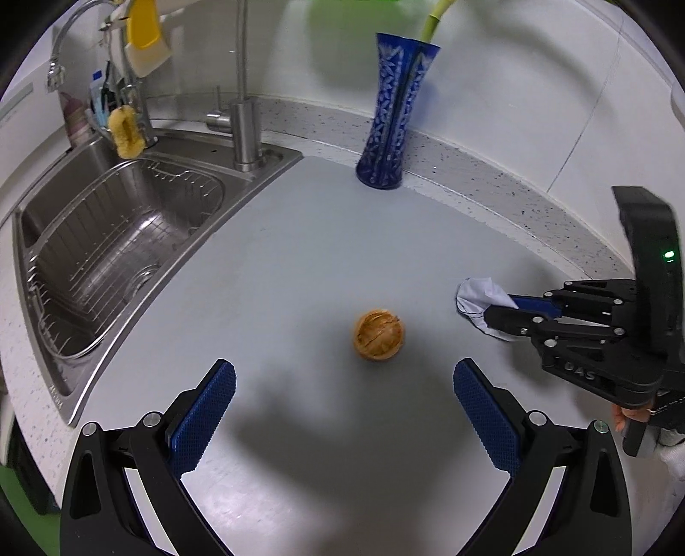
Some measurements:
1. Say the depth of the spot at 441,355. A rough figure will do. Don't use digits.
eighteen centimetres
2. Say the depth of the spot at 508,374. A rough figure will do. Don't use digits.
eighteen centimetres
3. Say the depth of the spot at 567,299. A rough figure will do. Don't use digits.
fifteen centimetres
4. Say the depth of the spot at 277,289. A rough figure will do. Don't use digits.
twenty centimetres
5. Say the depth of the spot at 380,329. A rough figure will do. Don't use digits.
eighteen centimetres
